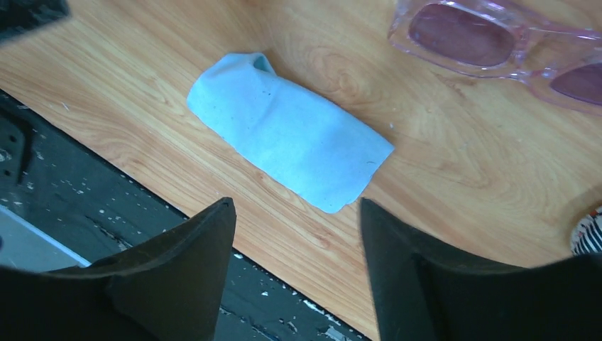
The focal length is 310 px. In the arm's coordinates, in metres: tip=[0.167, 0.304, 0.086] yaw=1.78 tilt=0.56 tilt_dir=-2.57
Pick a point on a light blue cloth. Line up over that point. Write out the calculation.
Light blue cloth: pixel (299, 138)
Going straight down, the gripper lands at: (312, 159)
Offset right in the image ≈ -0.008 m
Offset up in the image ≈ 0.015 m
Image right, in the arm's axes = (cos(yaw), sin(yaw)) = (cos(1.78), sin(1.78)) = (-0.208, 0.978)
Image up, in the arm's axes = (-sin(yaw), cos(yaw)) = (-0.978, -0.208)
Move = offset right * image right + offset up * image up = -0.008 * (-0.208, 0.978) + 0.015 * (-0.978, -0.208) = (-0.013, -0.011) m
Target = tip + move = (0.167, 0.304) + (-0.013, -0.011) = (0.154, 0.293) m
Distance to move = sqrt((-0.013)^2 + (-0.011)^2) = 0.017 m
Already lined up (within 0.02 m)? 0.017 < 0.02, so yes
